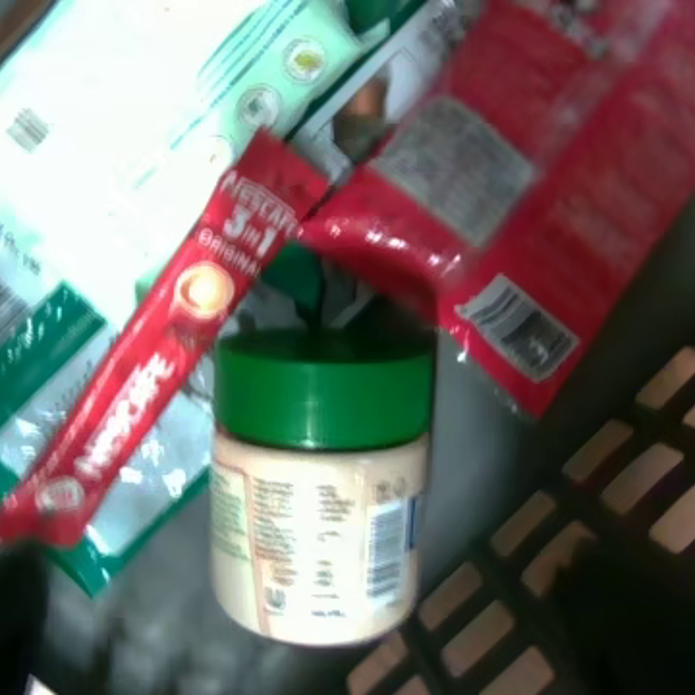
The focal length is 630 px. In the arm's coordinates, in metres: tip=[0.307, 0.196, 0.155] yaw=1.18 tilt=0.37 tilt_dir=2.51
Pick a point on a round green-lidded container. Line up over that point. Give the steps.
Round green-lidded container: at (325, 392)
Going straight down, the gripper lands at: (269, 448)
Offset right in the picture ≈ 0.015 m
Offset up in the picture ≈ 0.015 m
Picture right, in the arm's axes = (cos(yaw), sin(yaw)) = (cos(1.18), sin(1.18)) = (0.381, 0.925)
Picture up, in the arm's axes = (-sin(yaw), cos(yaw)) = (-0.925, 0.381)
Move = offset right × picture right + offset up × picture up = 0.015 × (0.381, 0.925) + 0.015 × (-0.925, 0.381) = (-0.008, 0.020) m
New position = tip + move = (0.307, 0.196) + (-0.008, 0.020) = (0.299, 0.216) m
Length of the move = √((-0.008)² + 0.020²) = 0.022 m
Lined up before the move (within 0.02 m)? 0.022 ≥ 0.02, so no
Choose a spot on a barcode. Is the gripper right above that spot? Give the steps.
Barcode: at (522, 331)
Going straight down, the gripper lands at: (269, 448)
Offset right in the picture ≈ 0.087 m
Offset up in the picture ≈ 0.028 m
Picture right, in the arm's axes = (cos(yaw), sin(yaw)) = (cos(1.18), sin(1.18)) = (0.381, 0.925)
Picture up, in the arm's axes = (-sin(yaw), cos(yaw)) = (-0.925, 0.381)
Move = offset right × picture right + offset up × picture up = 0.087 × (0.381, 0.925) + 0.028 × (-0.925, 0.381) = (0.007, 0.091) m
New position = tip + move = (0.307, 0.196) + (0.007, 0.091) = (0.314, 0.287) m
Length of the move = √(0.007² + 0.091²) = 0.091 m
Lined up (within 0.02 m)? 0.091 ≥ 0.02, so no
